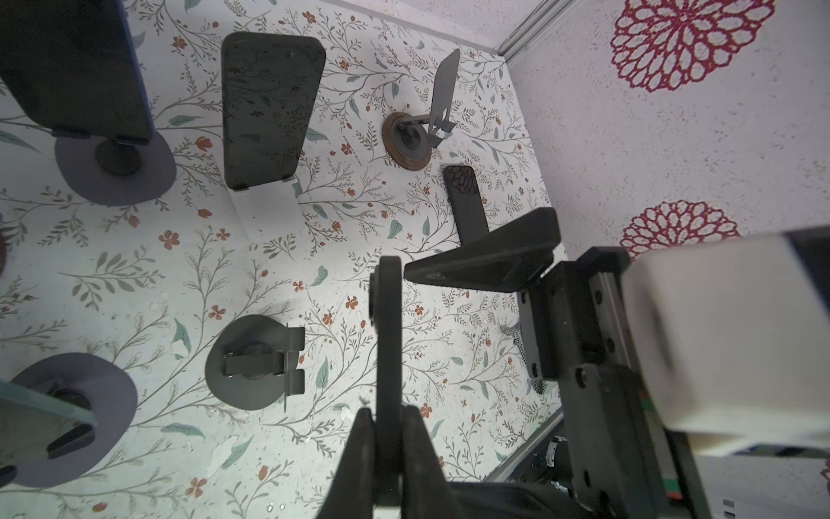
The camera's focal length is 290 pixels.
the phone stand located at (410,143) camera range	0.456m
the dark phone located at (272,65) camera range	0.197m
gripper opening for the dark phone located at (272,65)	0.068m
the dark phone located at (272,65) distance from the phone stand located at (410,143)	0.286m
